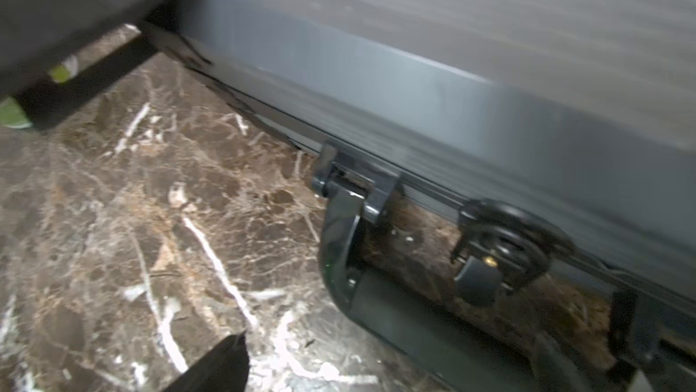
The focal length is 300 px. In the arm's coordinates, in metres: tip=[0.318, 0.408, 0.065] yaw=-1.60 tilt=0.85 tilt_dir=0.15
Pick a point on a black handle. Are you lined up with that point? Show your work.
Black handle: at (427, 330)
Where the gripper would land, going straight down: (405, 339)
Gap right in the image ≈ 0.009 m
Gap up in the image ≈ 0.003 m
Image right, in the arm's axes = (cos(yaw), sin(yaw)) = (cos(-1.60), sin(-1.60)) = (-0.029, -1.000)
Image up, in the arm's axes = (-sin(yaw), cos(yaw)) = (1.000, -0.029)
Move = gap right × image right + gap up × image up = 0.009 × (-0.029, -1.000) + 0.003 × (1.000, -0.029) = (0.003, -0.009) m
Goal = tip + move = (0.318, 0.408) + (0.003, -0.009) = (0.321, 0.399) m
Length of the move = √(0.003² + (-0.009)²) = 0.009 m
Lined up (within 0.02 m)? 0.009 < 0.02, so yes
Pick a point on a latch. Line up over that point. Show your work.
Latch: at (496, 246)
Where the gripper would land, going straight down: (405, 339)
Gap right in the image ≈ 0.034 m
Gap up in the image ≈ 0.028 m
Image right, in the arm's axes = (cos(yaw), sin(yaw)) = (cos(-1.60), sin(-1.60)) = (-0.029, -1.000)
Image up, in the arm's axes = (-sin(yaw), cos(yaw)) = (1.000, -0.029)
Move = gap right × image right + gap up × image up = 0.034 × (-0.029, -1.000) + 0.028 × (1.000, -0.029) = (0.027, -0.035) m
Goal = tip + move = (0.318, 0.408) + (0.027, -0.035) = (0.345, 0.373) m
Length of the move = √(0.027² + (-0.035)²) = 0.044 m
Lined up already (within 0.02 m)? 0.044 ≥ 0.02, so no
